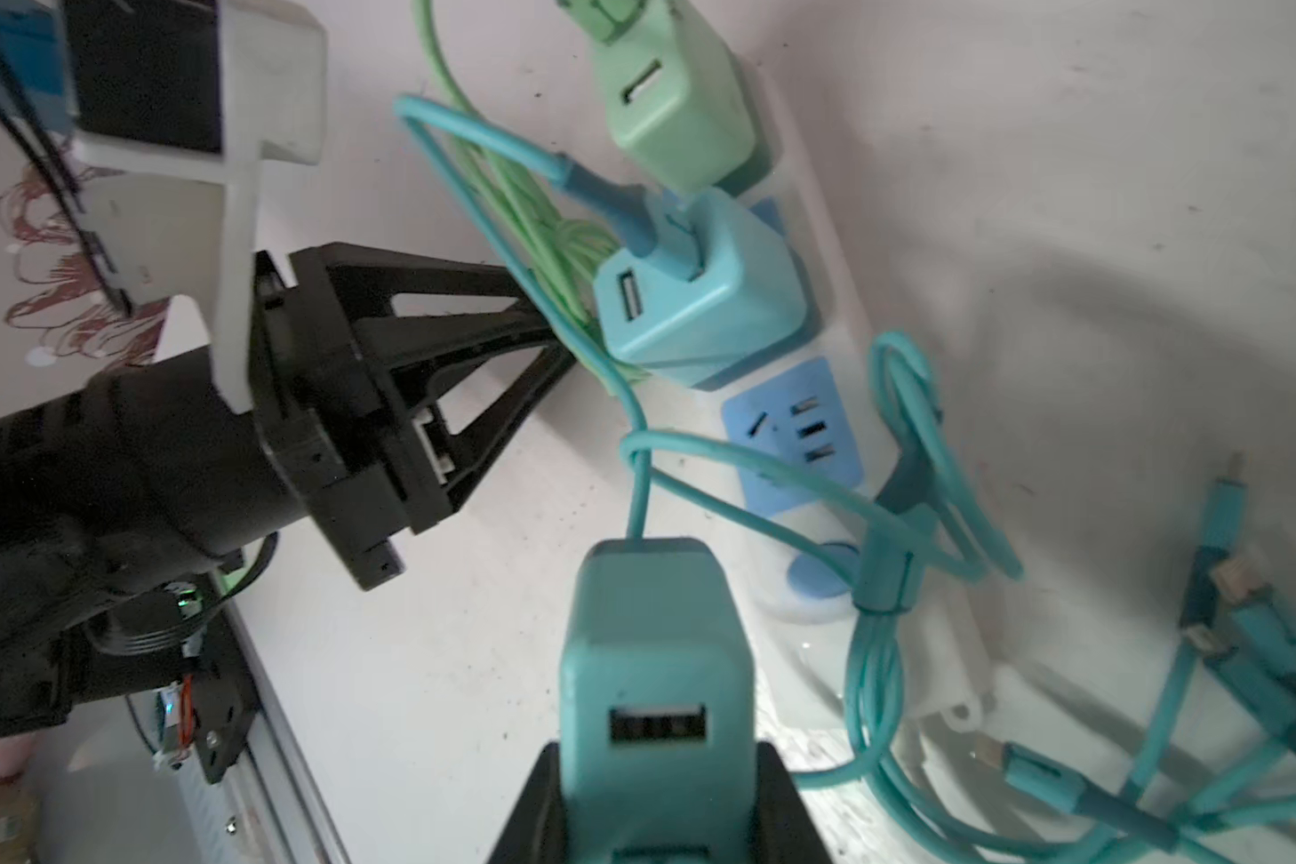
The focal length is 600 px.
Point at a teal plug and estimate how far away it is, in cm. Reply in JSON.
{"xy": [659, 676], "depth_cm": 7.6}
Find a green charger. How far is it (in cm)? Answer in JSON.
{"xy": [671, 88], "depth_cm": 14.1}
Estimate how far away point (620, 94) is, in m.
0.150
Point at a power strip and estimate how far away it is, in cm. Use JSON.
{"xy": [796, 410], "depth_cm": 16.4}
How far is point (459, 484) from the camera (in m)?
0.202
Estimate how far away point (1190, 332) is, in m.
0.139
